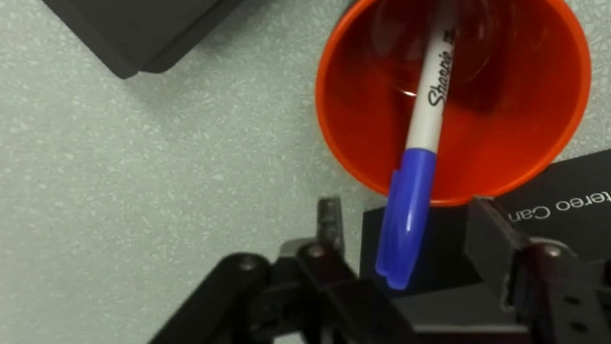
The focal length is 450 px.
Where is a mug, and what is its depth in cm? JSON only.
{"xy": [521, 70], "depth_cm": 17.9}
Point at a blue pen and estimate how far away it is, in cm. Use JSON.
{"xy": [407, 209], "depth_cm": 15.7}
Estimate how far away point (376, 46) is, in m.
0.216
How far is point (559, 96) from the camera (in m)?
0.150
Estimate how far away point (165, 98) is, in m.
0.265
